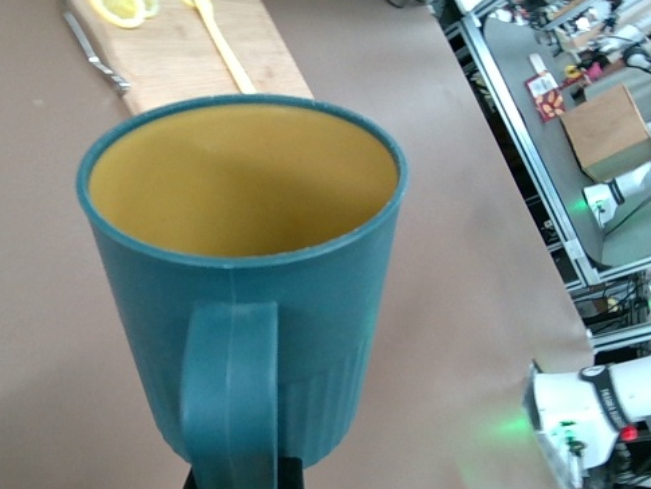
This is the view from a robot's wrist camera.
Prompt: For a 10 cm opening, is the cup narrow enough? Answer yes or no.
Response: yes

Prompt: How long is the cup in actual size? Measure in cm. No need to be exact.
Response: 11 cm

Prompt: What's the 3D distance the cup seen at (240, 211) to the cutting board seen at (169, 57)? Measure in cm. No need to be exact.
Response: 44 cm

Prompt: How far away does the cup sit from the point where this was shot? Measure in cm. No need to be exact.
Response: 17 cm

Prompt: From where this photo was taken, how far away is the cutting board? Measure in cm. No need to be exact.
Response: 54 cm

